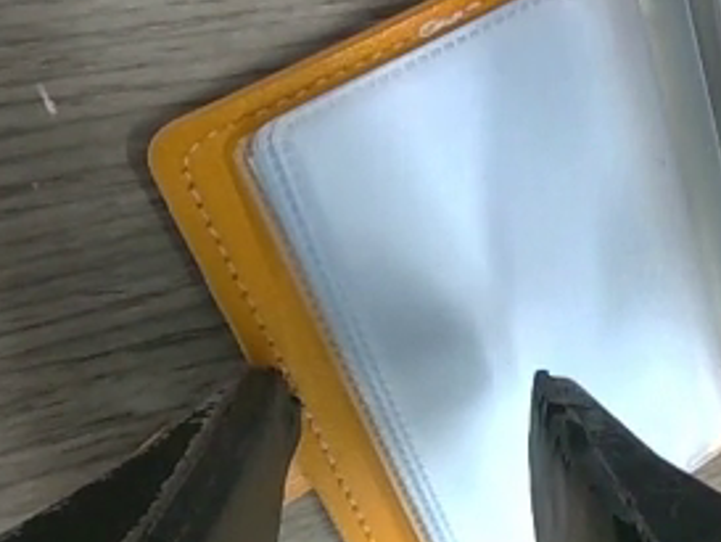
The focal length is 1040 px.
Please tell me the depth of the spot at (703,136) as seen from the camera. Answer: 16.8 cm from the camera.
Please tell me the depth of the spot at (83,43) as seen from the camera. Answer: 13.1 cm from the camera.
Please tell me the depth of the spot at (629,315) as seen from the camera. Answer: 17.2 cm from the camera.
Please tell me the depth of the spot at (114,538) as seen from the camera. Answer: 8.8 cm from the camera.
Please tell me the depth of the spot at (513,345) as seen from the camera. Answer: 16.4 cm from the camera.
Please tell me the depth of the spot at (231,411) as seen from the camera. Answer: 12.5 cm from the camera.
